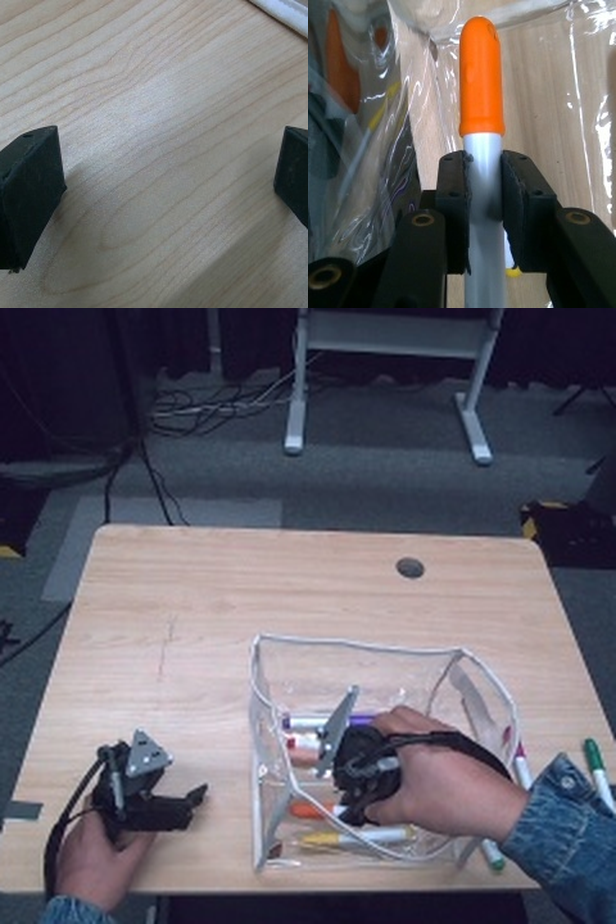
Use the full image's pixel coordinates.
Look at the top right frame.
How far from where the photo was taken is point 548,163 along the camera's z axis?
206mm

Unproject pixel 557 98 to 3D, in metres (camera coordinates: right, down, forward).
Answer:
(0.069, -0.040, 0.202)

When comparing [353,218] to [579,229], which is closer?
[579,229]

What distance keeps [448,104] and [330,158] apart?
0.400 feet

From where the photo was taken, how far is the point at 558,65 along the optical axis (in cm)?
20.1

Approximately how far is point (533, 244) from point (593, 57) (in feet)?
0.557

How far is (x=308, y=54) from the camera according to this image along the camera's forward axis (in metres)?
0.284

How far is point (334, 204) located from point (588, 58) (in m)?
0.235

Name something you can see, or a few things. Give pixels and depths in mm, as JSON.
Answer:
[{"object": "orange-capped marker", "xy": [480, 84], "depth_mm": 113}]

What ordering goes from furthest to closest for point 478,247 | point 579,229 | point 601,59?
point 601,59 > point 478,247 > point 579,229

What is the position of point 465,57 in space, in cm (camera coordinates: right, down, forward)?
(0.1, -4.2, 12.2)

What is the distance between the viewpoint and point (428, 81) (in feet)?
0.690

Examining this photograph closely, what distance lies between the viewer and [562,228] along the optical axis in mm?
67

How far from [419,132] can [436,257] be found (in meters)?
0.163

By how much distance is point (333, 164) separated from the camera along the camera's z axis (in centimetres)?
24.9

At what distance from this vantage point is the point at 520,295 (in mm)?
216

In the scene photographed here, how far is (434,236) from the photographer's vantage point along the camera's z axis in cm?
6.5

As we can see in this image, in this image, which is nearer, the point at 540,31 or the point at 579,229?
the point at 579,229
